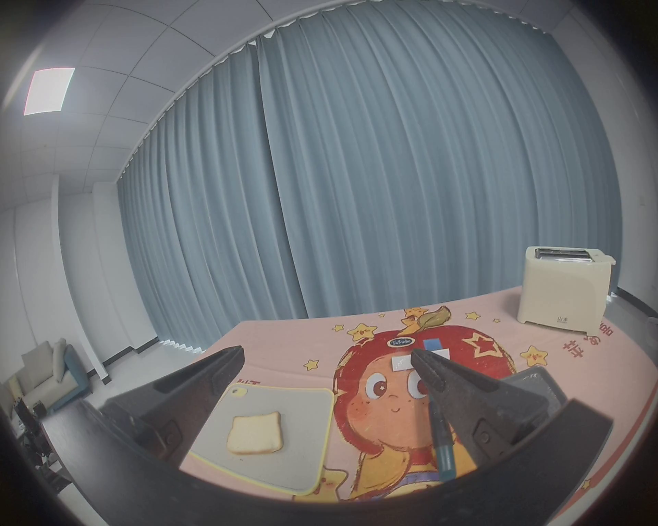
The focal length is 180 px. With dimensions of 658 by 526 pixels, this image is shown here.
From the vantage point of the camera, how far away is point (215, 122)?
39.62 inches

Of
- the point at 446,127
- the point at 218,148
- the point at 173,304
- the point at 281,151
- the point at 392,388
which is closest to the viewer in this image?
the point at 392,388

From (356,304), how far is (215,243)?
1159 millimetres

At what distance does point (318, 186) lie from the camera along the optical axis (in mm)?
980

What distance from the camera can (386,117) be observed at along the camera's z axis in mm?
797

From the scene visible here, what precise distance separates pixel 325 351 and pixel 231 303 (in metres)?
1.296

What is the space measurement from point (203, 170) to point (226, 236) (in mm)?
573

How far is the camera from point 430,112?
72.2 cm

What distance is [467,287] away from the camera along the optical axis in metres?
0.880

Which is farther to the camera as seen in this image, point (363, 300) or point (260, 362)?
point (363, 300)

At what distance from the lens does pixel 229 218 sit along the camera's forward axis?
116.8 cm

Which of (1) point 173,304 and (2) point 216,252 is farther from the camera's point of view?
(1) point 173,304

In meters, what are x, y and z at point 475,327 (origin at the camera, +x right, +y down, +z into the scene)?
(0.350, 0.155, 0.339)

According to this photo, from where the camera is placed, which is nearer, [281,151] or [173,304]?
[281,151]

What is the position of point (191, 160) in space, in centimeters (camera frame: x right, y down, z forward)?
(-119.8, -88.7, 116.5)

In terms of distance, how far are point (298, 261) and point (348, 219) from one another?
0.392 meters

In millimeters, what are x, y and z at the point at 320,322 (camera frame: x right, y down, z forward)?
(-29, 198, 570)

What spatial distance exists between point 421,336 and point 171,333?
3028 mm

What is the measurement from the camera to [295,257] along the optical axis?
1.067 m

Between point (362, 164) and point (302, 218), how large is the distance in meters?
0.469

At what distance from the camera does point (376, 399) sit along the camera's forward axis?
25.5 centimetres

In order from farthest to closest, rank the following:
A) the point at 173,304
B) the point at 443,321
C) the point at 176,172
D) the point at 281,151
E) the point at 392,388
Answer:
1. the point at 173,304
2. the point at 176,172
3. the point at 281,151
4. the point at 443,321
5. the point at 392,388

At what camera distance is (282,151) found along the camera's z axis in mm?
959
